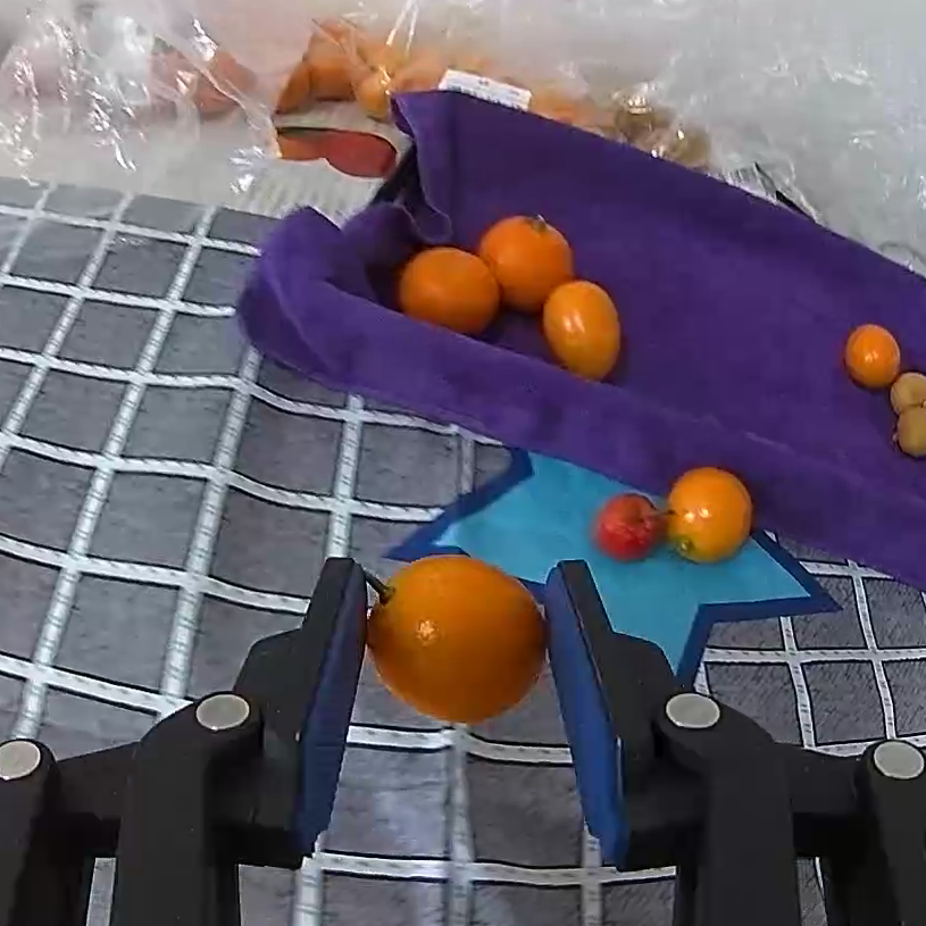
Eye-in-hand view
[INFO] the small orange @ <458, 636> measured width: 2.7 cm
[INFO] farther of the grey checked cover @ <13, 432> and the small orange @ <458, 636>: the grey checked cover
[INFO] the red fruit @ <626, 525> distance from viewpoint: 23.0 cm
